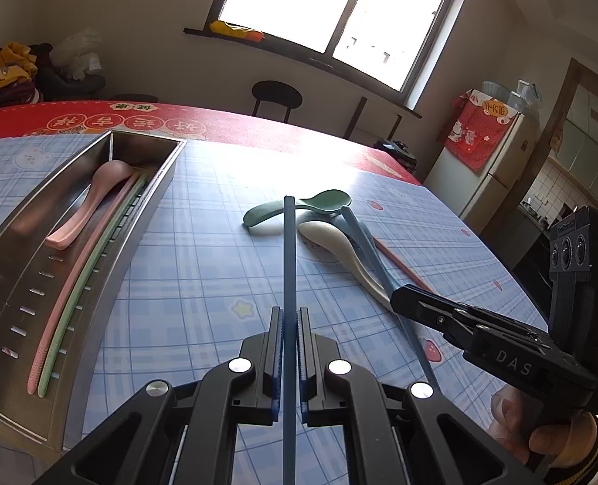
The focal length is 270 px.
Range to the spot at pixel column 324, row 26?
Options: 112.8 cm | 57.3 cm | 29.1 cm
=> 112.8 cm
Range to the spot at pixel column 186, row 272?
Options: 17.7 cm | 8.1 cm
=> 17.7 cm
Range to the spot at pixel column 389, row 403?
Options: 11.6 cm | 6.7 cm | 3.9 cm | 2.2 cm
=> 6.7 cm
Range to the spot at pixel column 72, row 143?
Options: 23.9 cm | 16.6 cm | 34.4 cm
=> 23.9 cm
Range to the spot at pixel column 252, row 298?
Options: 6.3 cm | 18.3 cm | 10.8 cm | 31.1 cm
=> 18.3 cm
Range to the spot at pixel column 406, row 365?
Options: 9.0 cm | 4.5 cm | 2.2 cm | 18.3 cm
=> 18.3 cm
